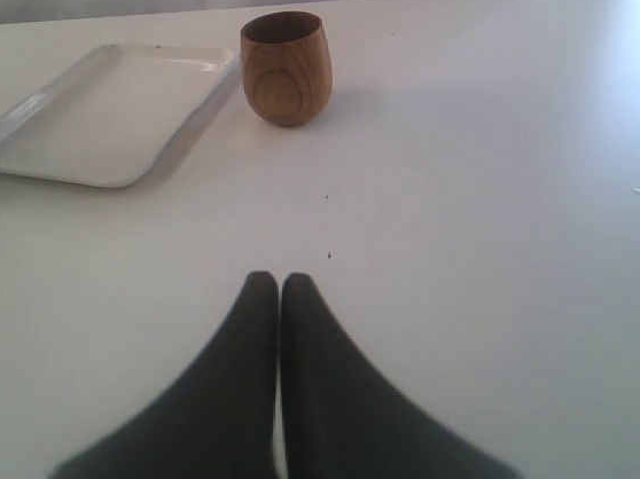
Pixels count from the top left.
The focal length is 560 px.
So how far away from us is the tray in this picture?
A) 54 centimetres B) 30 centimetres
A
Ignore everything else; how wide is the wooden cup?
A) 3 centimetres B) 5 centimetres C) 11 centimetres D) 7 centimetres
D
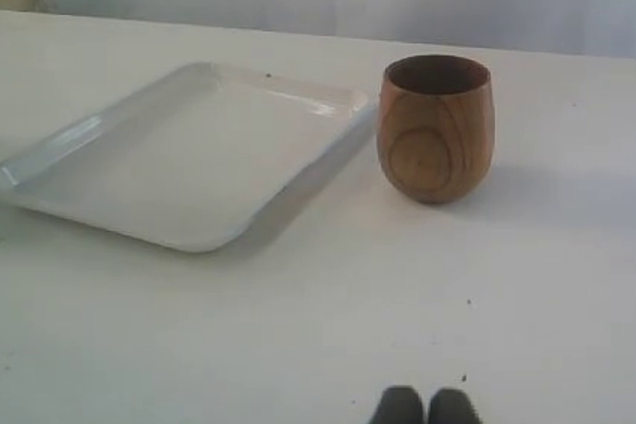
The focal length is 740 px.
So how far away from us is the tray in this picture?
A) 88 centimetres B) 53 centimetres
B
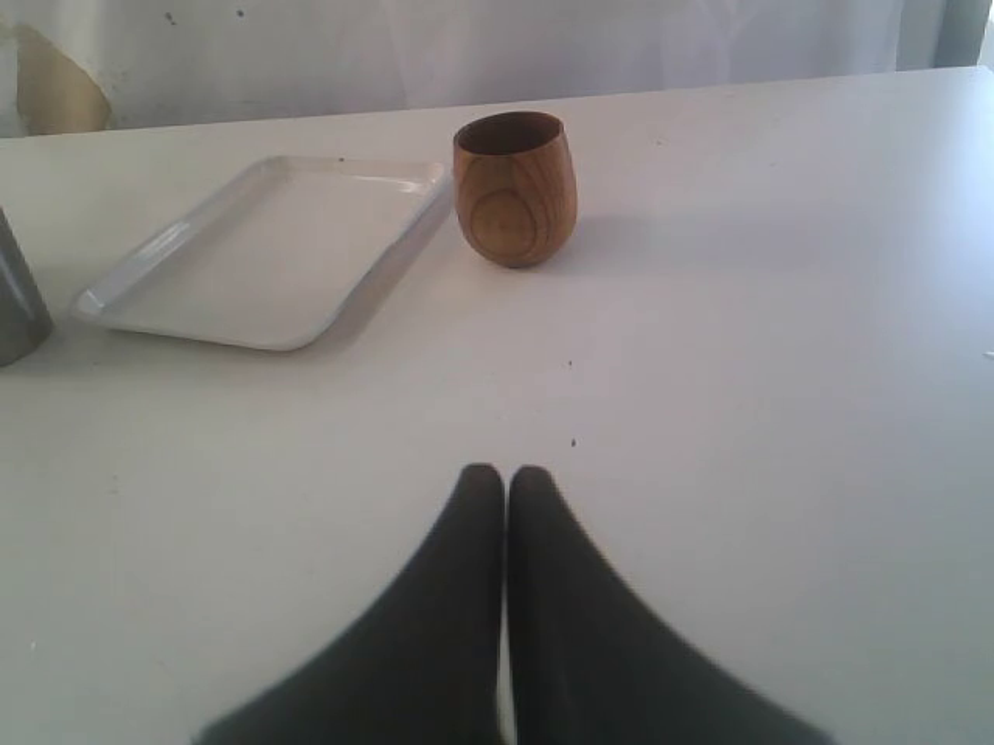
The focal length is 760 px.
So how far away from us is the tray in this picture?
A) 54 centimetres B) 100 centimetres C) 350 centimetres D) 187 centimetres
A
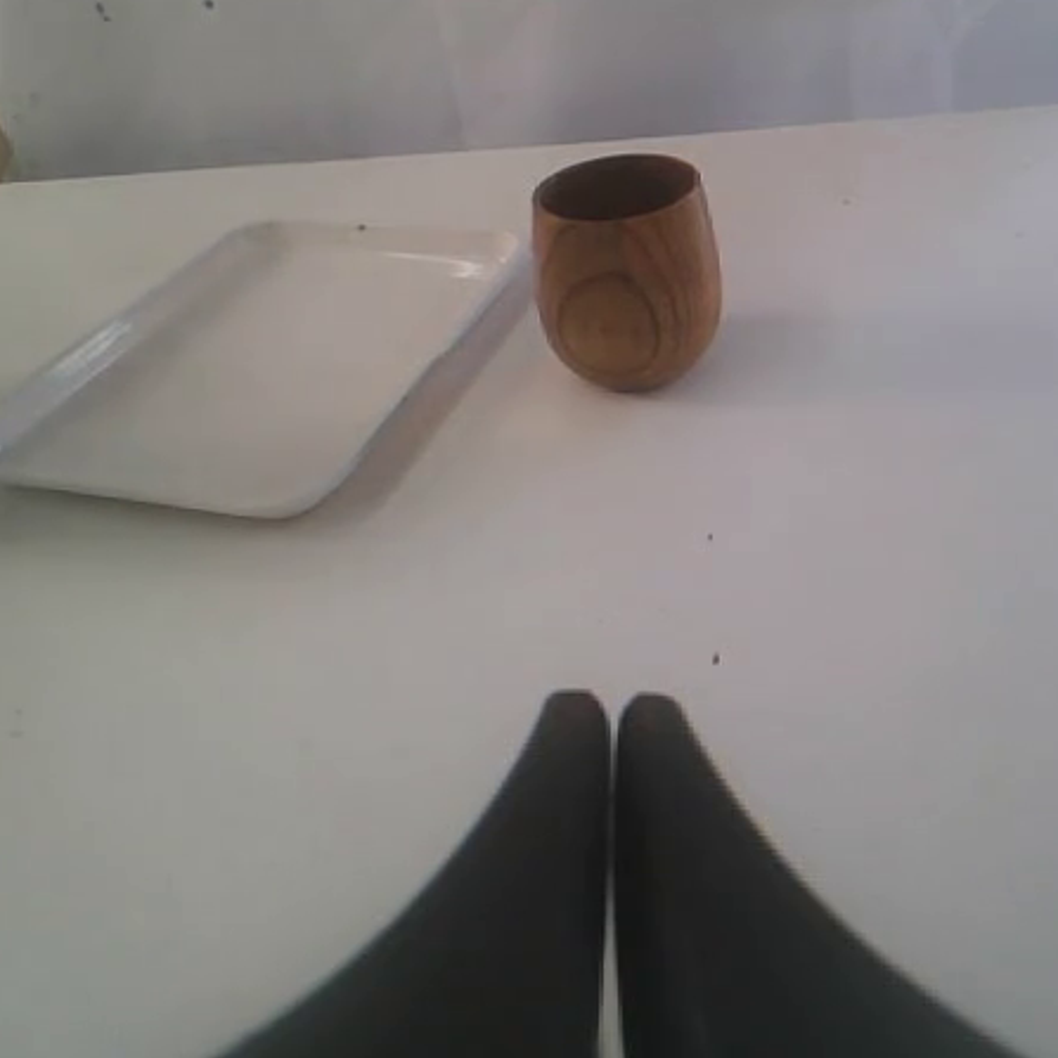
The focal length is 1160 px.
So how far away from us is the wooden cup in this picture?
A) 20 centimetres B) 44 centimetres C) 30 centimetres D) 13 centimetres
B
